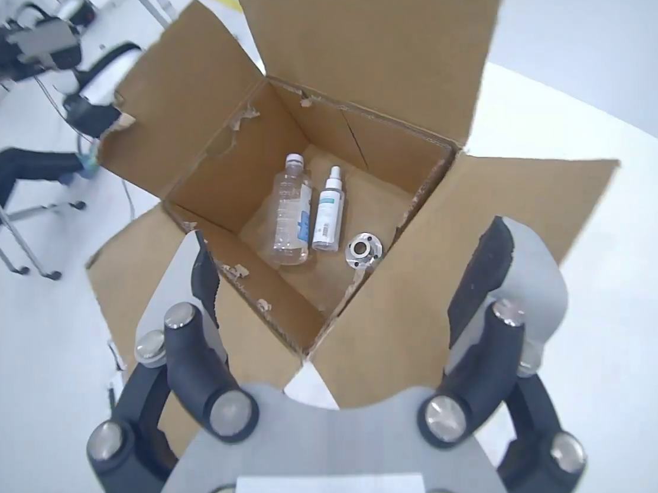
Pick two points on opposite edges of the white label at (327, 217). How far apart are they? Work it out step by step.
Physical size ≈ 8.0 cm
Edges: (325, 242), (331, 190)
Apparent size = √((331 - 325)² + (242 - 190)²) = 52 px
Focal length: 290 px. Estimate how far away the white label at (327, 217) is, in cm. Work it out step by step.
Distance = focal length · physical size / apparent size = 290 · 8.0 / 52 = 44.6 cm
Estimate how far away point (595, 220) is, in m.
0.334
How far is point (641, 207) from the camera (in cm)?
31.9
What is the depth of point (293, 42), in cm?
31.5
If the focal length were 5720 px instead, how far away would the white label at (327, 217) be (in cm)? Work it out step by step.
Distance = focal length · physical size / apparent size = 5720 · 8.0 / 52 = 880.0 cm
